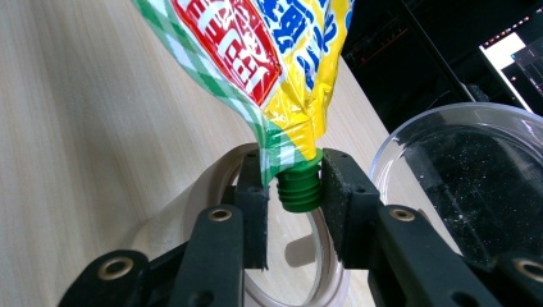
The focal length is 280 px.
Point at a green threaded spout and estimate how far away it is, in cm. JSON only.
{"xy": [299, 187], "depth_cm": 9.1}
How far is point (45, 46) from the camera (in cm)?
18.5
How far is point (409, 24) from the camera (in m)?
1.10
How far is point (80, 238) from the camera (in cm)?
14.7
